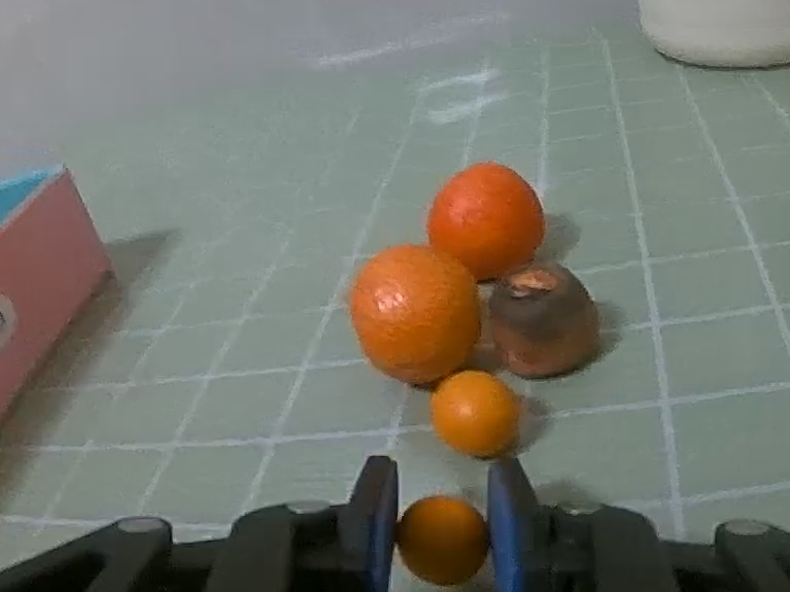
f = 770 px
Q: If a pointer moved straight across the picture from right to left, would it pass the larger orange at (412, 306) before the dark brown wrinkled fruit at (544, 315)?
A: no
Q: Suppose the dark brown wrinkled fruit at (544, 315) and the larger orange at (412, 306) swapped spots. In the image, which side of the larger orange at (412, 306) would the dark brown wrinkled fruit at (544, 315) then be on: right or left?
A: left
